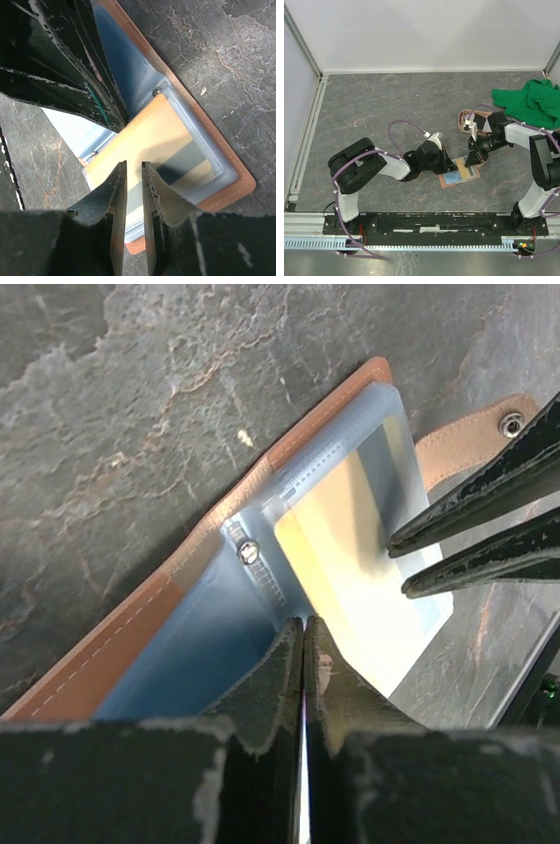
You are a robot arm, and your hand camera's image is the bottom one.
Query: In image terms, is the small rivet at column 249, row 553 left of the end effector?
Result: Yes.
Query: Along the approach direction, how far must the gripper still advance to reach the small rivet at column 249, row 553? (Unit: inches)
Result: That'd be 0.2 in.
